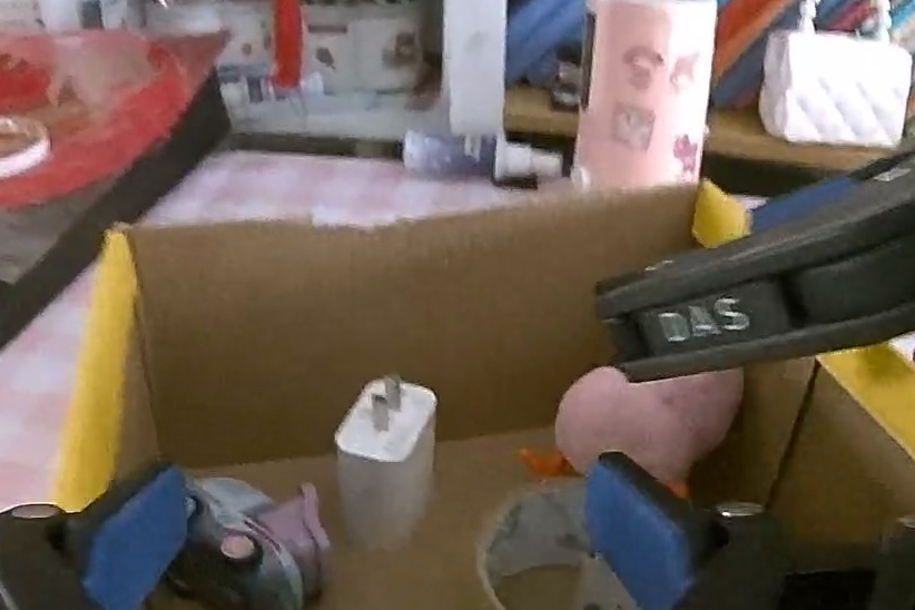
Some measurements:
Prompt: To set a cup at the far left of the pair in the image, next to which object should it go, the tape roll or the white charger?
Response: the white charger

Prompt: A curtain drawn across the picture starting from the right side would cover which first, the tape roll or the white charger?
Response: the tape roll

